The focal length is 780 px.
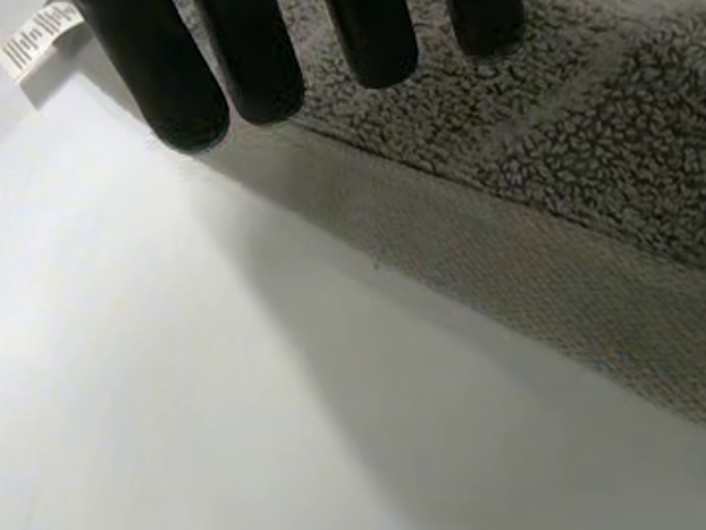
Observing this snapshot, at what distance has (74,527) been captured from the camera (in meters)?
0.168

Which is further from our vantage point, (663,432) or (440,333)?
(440,333)

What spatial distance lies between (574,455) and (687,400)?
0.058ft

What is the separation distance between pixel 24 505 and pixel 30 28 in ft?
0.753

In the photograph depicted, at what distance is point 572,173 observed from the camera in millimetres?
135

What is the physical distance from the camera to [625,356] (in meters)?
0.112

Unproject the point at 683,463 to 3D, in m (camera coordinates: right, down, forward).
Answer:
(0.043, 0.026, 0.100)

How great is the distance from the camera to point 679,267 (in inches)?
4.49

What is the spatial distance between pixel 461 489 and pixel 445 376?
0.064ft

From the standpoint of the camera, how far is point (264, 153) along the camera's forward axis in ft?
0.661

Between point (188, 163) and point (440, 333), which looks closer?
point (440, 333)

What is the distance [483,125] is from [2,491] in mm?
137

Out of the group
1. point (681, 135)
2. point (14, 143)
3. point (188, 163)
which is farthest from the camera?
point (14, 143)

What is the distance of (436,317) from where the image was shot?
0.457ft

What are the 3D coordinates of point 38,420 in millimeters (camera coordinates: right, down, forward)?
(-75, 37, 198)

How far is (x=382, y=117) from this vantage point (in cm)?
17.6

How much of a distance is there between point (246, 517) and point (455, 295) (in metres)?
0.053

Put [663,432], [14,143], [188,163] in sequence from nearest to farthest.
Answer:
[663,432], [188,163], [14,143]

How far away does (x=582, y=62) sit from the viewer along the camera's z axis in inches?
5.81

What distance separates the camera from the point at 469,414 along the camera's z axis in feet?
0.409

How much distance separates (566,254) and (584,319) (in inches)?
0.52

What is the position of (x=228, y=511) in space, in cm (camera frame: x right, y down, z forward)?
(-2.2, 4.3, 14.5)
